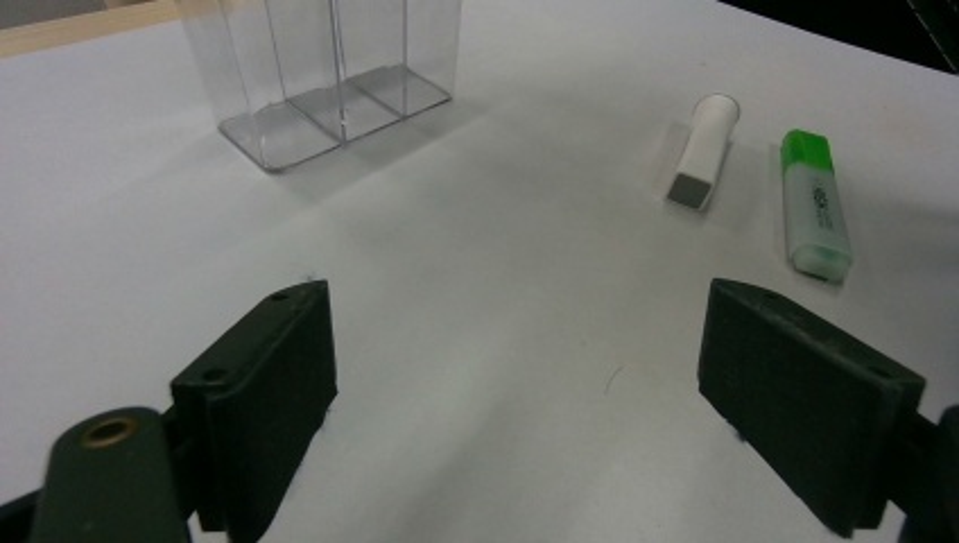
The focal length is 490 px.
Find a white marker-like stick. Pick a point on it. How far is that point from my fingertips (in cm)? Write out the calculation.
Where the fingertips would meet: pixel (521, 304), depth: about 11.4 cm
White marker-like stick: pixel (704, 150), depth: about 25.8 cm
Ahead = object depth - fingertip depth = 25.8 - 11.4 = 14.4 cm
Right of the fingertips: about 10.9 cm
Down from the fingertips: about -7.1 cm
Distance = sqrt(ahead^2 + right^2 + down^2) = sqrt(14.4^2 + 10.9^2 + (-7.1)^2) = 19.4 cm
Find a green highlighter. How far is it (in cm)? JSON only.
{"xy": [815, 204], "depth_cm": 24.6}
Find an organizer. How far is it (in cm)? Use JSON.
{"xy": [329, 78], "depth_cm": 22.8}
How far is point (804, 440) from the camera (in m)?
0.07
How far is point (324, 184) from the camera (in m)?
0.24
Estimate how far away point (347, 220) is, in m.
0.22
